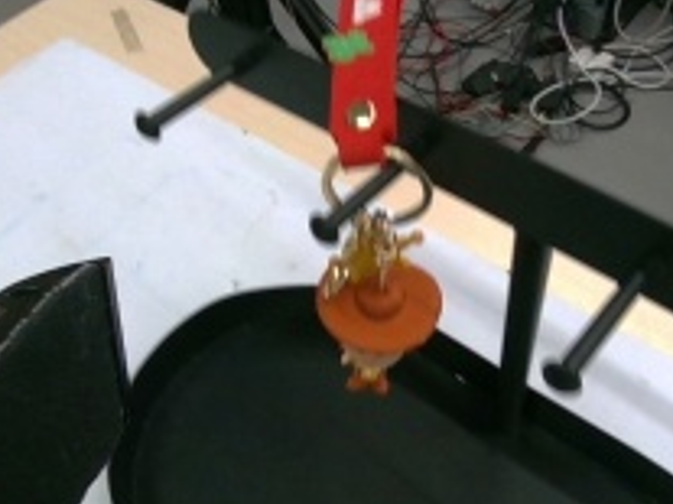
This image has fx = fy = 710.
So how far is the surface at column 216, row 180 from the surface at column 79, row 359? 370 millimetres.
closest to cam between the keychain at column 378, row 294 and the black peg rack at column 541, row 212? The black peg rack.
farther from camera: the surface at column 417, row 37 than the surface at column 105, row 147? Write 1 for yes and 0 for no. 1
I want to know how far the surface at column 421, row 177 is from the camera. 189 millimetres.
